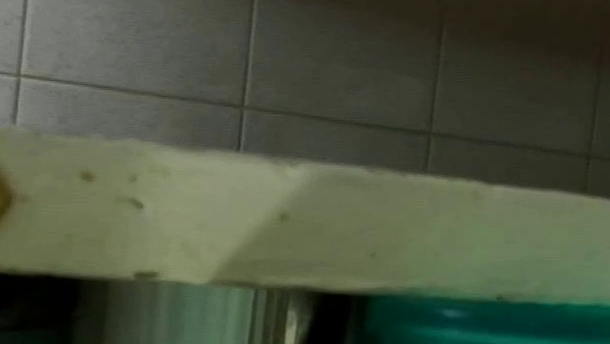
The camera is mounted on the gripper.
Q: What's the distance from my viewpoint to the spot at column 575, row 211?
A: The distance between the lens and the spot at column 575, row 211 is 133 mm.
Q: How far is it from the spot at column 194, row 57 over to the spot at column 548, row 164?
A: distance from the spot at column 194, row 57 to the spot at column 548, row 164 is roughly 213 mm
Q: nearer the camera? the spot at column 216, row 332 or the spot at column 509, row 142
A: Of the spot at column 216, row 332 and the spot at column 509, row 142, the camera is closer to the spot at column 216, row 332.
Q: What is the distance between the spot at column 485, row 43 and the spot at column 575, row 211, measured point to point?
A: The spot at column 575, row 211 lies at a distance from the spot at column 485, row 43 of about 301 mm.
